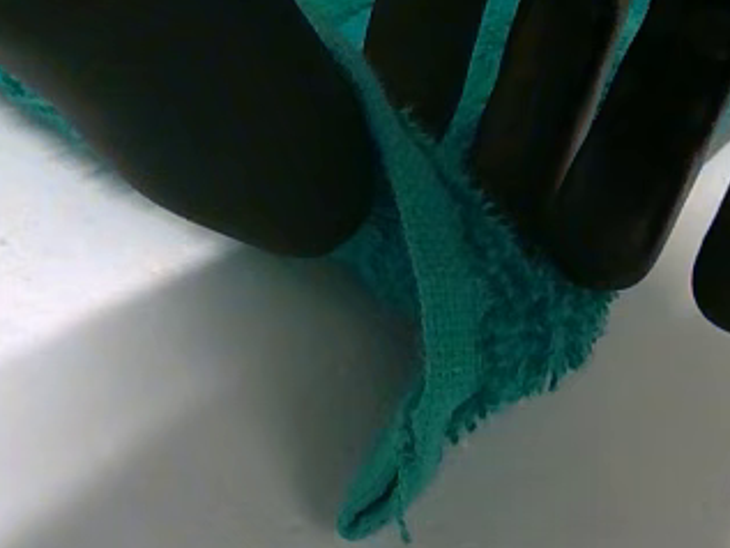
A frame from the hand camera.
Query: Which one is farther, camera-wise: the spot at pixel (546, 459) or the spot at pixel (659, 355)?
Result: the spot at pixel (659, 355)
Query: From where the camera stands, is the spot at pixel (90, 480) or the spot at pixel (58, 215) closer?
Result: the spot at pixel (90, 480)
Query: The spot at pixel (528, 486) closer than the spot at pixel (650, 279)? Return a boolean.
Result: true
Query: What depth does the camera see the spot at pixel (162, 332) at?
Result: 130 mm
